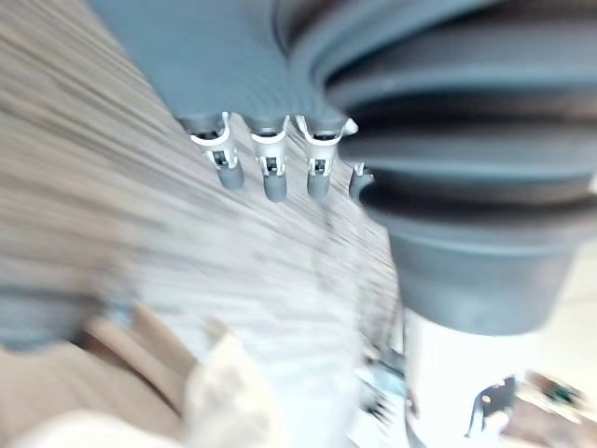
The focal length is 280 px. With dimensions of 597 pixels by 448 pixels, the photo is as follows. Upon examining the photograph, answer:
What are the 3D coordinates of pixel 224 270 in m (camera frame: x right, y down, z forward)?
(-0.231, 0.104, 0.793)

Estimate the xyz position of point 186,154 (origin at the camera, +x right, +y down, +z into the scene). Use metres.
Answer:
(-0.306, -0.200, 0.717)

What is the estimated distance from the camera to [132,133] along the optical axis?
24.90 inches

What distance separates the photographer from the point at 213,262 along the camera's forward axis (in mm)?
771

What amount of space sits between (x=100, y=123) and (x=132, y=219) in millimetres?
209

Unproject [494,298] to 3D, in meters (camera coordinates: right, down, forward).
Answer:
(0.071, 0.025, 0.107)

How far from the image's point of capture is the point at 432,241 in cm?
6.6

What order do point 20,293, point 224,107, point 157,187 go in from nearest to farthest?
point 224,107 → point 20,293 → point 157,187

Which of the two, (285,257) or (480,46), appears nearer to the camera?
(480,46)

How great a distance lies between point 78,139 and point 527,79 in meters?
0.738

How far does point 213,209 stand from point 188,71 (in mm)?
738

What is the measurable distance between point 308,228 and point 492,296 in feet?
2.967

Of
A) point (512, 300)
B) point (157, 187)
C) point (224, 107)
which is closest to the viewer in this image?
point (224, 107)

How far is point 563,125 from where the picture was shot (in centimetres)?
4.4

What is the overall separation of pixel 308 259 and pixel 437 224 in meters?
0.951

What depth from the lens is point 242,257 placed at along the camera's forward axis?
831 millimetres

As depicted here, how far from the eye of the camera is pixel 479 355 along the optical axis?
0.128 m

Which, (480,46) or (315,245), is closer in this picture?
(480,46)

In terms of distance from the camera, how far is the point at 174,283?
70.1 centimetres

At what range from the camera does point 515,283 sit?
0.072 metres

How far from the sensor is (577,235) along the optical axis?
5.4 centimetres

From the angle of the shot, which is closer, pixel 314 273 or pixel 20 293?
pixel 20 293
